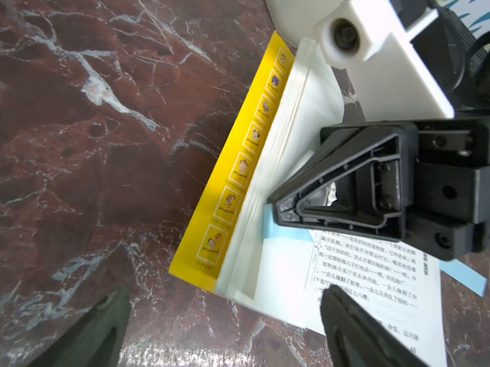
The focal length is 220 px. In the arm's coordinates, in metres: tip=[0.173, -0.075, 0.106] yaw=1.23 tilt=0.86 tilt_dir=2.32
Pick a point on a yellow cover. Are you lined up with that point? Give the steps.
Yellow cover: pixel (198, 260)
Going straight down, the gripper lands at: (186, 276)
Offset right in the picture ≈ 0.006 m
Offset up in the picture ≈ 0.009 m
Picture right, in the arm's axes = (cos(yaw), sin(yaw)) = (cos(1.23), sin(1.23)) = (0.334, 0.942)
Picture up, in the arm's axes = (-sin(yaw), cos(yaw)) = (-0.942, 0.334)
Move = offset right × picture right + offset up × picture up = 0.006 × (0.334, 0.942) + 0.009 × (-0.942, 0.334) = (-0.006, 0.009) m
New position = tip + move = (0.173, -0.075) + (-0.006, 0.009) = (0.167, -0.066) m
Distance to move = √((-0.006)² + 0.009²) = 0.011 m
Lined up (within 0.02 m)? 0.011 < 0.02, so yes
